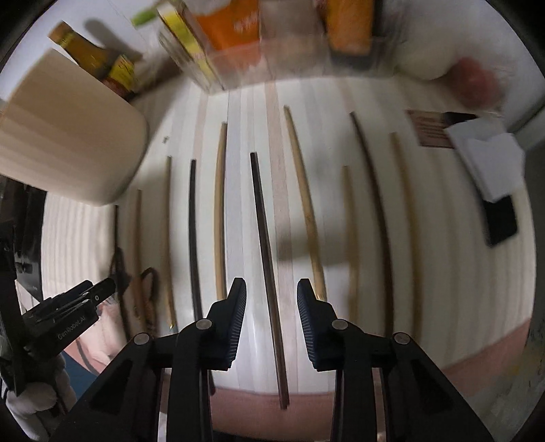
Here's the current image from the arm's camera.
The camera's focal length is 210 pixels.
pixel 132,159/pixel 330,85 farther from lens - Pixel 132,159.
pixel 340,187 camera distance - 5.7 inches.
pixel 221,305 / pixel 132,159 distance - 7.8 inches.
